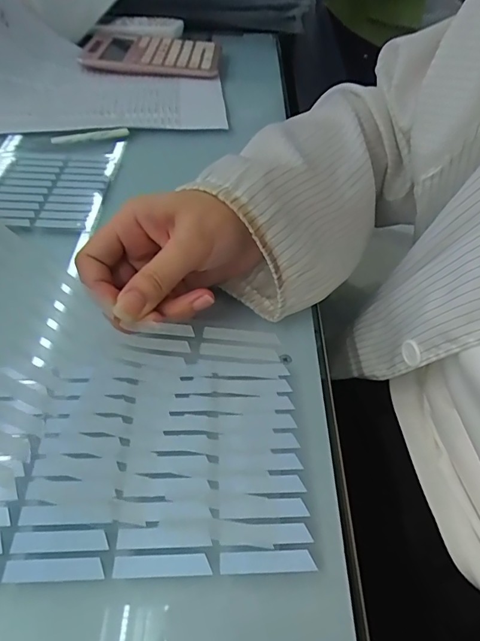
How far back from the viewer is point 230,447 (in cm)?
23.5

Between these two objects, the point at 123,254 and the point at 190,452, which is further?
the point at 123,254

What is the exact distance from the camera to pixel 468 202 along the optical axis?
26.3 centimetres

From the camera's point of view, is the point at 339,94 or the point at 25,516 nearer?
the point at 25,516

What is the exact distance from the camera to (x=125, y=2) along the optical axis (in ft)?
2.114

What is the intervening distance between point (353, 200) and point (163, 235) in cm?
13.8

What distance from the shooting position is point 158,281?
248mm

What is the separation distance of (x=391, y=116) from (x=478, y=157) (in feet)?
0.281

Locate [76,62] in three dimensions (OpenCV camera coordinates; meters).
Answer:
(-0.210, -0.333, 0.567)

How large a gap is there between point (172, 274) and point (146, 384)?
0.066 m

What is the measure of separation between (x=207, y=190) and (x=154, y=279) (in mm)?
62

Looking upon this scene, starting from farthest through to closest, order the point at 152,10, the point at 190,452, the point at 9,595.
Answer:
1. the point at 152,10
2. the point at 190,452
3. the point at 9,595

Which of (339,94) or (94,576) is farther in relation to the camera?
(339,94)

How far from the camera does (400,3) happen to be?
1050mm

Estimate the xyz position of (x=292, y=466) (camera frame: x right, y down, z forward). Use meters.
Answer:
(0.027, 0.075, 0.227)

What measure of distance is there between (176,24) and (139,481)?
649 millimetres

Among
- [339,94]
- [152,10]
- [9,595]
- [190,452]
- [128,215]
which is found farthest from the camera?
[152,10]

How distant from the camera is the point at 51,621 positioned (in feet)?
0.600

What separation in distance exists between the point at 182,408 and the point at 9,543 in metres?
0.101

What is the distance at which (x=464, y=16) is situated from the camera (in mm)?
269

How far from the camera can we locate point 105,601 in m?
0.187

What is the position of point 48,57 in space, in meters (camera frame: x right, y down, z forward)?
(-0.251, -0.344, 0.574)

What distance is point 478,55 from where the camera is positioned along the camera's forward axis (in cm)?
25.6
